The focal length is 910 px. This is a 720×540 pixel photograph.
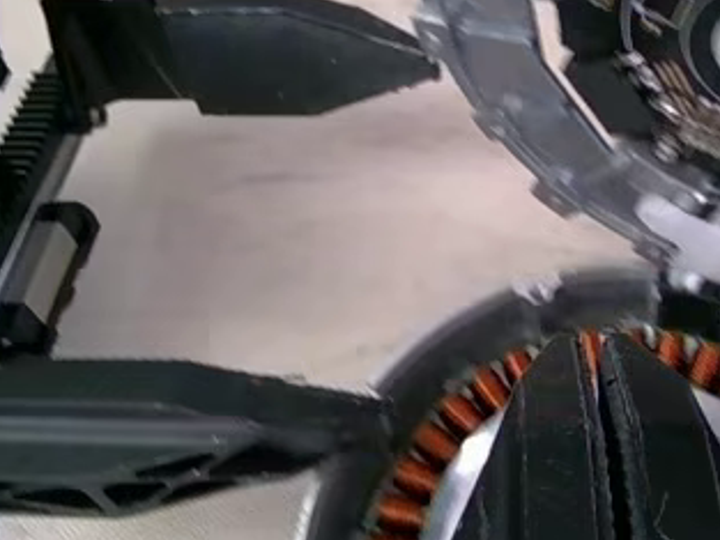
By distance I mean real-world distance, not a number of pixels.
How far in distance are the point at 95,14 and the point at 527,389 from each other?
0.128m

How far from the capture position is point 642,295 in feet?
0.470

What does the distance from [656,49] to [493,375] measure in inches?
2.26

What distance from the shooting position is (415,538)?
13.6 centimetres

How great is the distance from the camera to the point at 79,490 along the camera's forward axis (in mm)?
131

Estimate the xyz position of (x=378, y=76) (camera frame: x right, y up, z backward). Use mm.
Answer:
(4, 36, -171)

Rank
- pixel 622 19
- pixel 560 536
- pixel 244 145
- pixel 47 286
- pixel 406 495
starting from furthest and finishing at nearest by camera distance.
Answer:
pixel 244 145, pixel 47 286, pixel 406 495, pixel 622 19, pixel 560 536

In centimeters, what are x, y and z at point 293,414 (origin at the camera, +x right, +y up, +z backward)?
(-0.8, -1.9, -12.6)

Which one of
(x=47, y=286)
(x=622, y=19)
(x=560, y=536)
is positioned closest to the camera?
(x=560, y=536)

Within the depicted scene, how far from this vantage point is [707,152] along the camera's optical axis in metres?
0.119

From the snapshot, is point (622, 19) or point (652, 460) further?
point (622, 19)

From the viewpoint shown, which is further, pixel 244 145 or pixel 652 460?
pixel 244 145

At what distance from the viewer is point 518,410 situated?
0.263 ft

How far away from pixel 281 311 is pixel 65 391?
0.225 ft

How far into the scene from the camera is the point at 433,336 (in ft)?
0.475

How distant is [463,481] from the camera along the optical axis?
0.450 ft

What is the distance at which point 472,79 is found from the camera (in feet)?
0.403

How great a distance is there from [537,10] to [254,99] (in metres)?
0.079

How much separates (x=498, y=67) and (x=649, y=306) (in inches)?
1.94

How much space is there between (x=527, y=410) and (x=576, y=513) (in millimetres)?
13

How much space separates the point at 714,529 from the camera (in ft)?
0.212

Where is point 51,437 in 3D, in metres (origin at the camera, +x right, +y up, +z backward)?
(-0.039, -0.021, -0.125)

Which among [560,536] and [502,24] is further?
[502,24]
